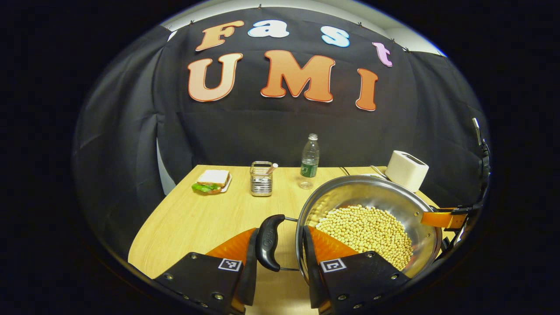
- deeper of the surface at <249, 249> and the surface at <365, 214>: surface at <365, 214>
- the surface at <264, 145> camera depth (millimetres): 764
- range to the black side handle located at <267, 242> (millimetres): 101
